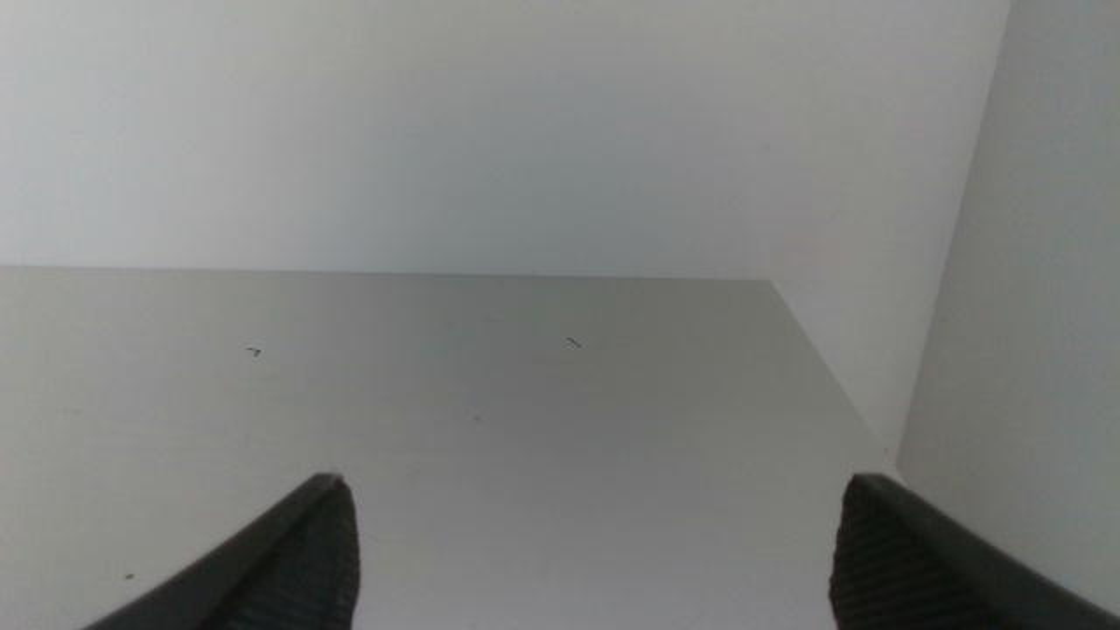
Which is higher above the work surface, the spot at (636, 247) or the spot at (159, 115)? spot at (159, 115)
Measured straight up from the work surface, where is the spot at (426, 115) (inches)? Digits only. 5.2
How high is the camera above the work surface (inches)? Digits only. 9.9
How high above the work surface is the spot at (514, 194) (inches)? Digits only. 2.8
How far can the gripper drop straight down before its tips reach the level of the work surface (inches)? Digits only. 6.8
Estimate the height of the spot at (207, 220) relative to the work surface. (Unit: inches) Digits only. 1.7
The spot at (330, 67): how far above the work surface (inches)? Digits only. 6.5
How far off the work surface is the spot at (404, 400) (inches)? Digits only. 0.0
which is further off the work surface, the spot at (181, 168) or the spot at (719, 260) spot at (181, 168)
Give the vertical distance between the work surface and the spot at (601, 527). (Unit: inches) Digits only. 0.0
